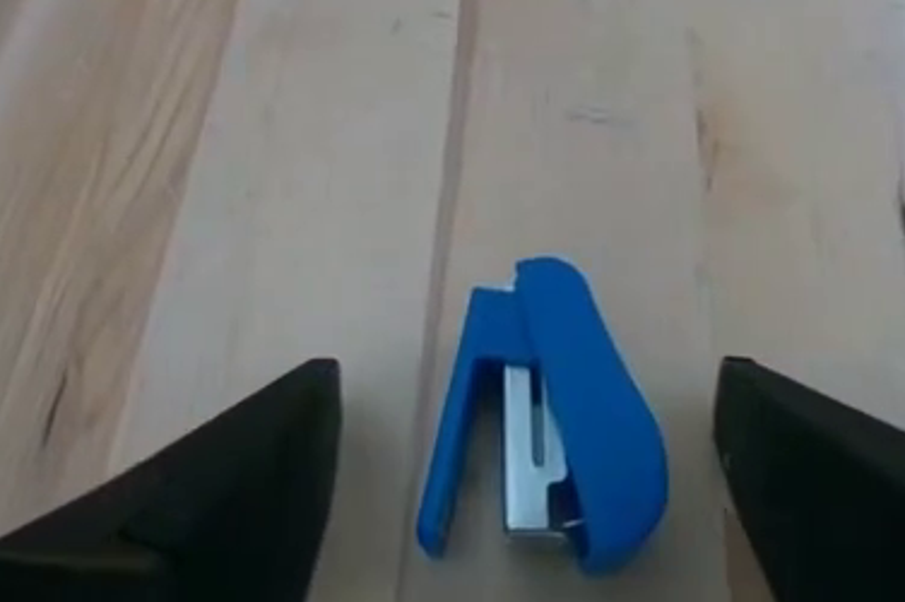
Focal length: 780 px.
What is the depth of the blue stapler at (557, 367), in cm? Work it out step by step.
True span ≈ 3.4 cm
Edge pixels: (539, 535), (568, 267)
Span in pixels = √((568 − 539)² + (535 − 267)²) = 270 px
Distance from the camera = focal length × true span ÷ span in pixels = 780 × 3.4 ÷ 270 = 9.8 cm
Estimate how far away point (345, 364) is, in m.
0.117
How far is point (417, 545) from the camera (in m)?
0.104
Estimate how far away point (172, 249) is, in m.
0.127
